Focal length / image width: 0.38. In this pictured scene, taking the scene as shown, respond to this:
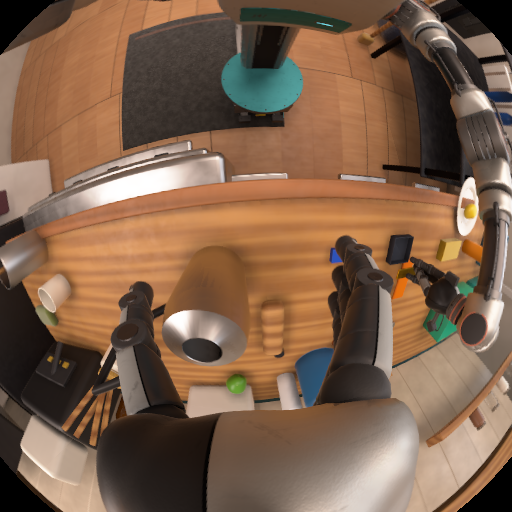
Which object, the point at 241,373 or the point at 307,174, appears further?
the point at 307,174

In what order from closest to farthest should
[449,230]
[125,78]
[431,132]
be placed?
[449,230] < [431,132] < [125,78]

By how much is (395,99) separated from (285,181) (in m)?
1.666

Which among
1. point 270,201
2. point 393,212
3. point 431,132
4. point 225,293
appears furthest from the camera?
point 431,132

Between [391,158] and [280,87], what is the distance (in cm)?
103.1

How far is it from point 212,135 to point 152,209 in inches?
37.89

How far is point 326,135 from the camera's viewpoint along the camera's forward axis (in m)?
1.083

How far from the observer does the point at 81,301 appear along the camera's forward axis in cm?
43.4

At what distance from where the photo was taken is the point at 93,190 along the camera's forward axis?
1.209 feet

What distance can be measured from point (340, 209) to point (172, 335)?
15.38 inches

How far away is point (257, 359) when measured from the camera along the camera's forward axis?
1.861ft

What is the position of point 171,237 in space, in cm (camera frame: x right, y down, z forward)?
(-17.7, -3.9, 38.4)

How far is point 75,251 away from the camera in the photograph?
0.369 meters

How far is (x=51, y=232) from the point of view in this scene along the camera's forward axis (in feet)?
1.074

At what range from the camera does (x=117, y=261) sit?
394 millimetres

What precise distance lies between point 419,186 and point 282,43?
906 mm

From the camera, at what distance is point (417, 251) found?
45.3 cm

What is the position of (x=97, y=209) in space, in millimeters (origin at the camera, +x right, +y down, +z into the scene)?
(-354, -104, 328)

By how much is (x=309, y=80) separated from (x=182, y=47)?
911 millimetres

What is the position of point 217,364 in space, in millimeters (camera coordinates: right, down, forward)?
(-58, 163, 260)

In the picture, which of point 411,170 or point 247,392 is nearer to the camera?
point 247,392

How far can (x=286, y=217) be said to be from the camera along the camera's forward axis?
1.270 feet

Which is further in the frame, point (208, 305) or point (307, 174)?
point (307, 174)
